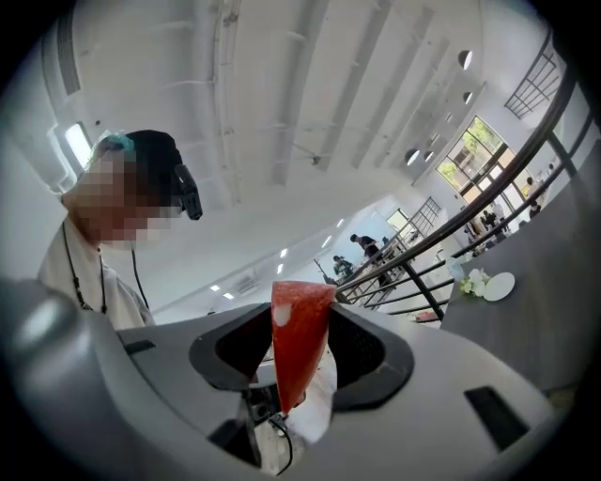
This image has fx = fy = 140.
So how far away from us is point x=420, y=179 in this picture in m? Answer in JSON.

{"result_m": 5.13}

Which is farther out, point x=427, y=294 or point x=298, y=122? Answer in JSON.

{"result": "point x=298, y=122"}

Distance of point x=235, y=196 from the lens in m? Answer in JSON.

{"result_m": 2.51}

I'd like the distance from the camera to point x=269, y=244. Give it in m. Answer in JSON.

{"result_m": 2.54}

